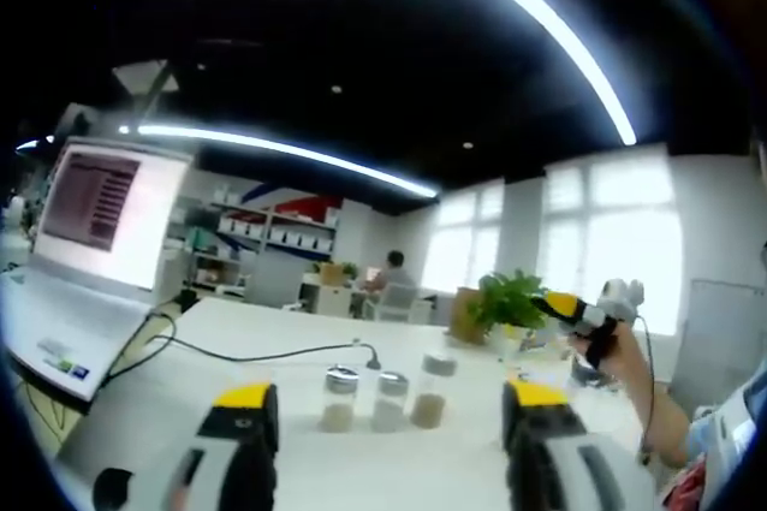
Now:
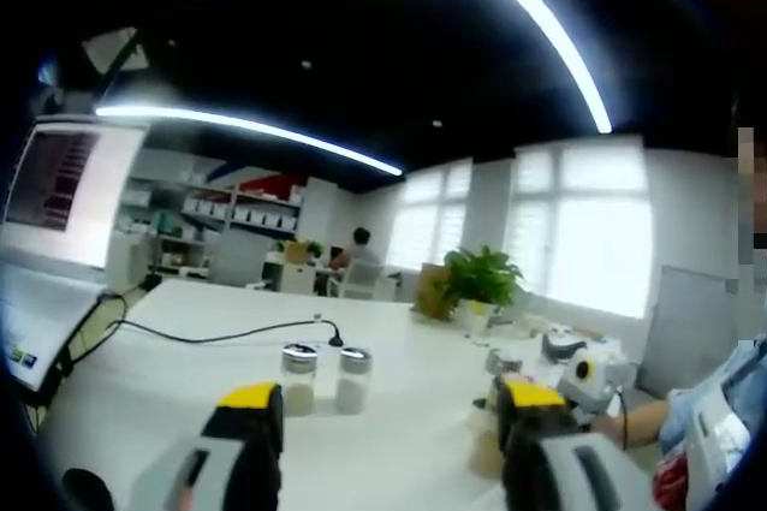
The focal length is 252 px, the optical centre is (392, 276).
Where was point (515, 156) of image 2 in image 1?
[545, 175]
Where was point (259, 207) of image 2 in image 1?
[294, 228]
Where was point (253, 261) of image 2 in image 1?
[289, 282]
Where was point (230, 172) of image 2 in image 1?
[265, 193]
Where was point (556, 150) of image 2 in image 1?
[584, 167]
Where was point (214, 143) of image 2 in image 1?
[248, 165]
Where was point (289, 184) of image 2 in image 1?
[324, 206]
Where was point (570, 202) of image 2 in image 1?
[600, 220]
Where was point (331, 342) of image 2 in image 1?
[368, 364]
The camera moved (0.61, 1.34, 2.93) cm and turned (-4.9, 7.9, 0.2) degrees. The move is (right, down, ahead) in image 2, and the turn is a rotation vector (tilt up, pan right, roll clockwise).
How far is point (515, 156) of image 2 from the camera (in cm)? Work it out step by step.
Match in image 1: (545, 175)
Lens distortion: too large to triangulate
Depth ≈ 258.9 cm
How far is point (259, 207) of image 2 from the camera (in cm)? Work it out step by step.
Match in image 1: (294, 228)
Lens distortion: too large to triangulate
Depth ≈ 434.6 cm
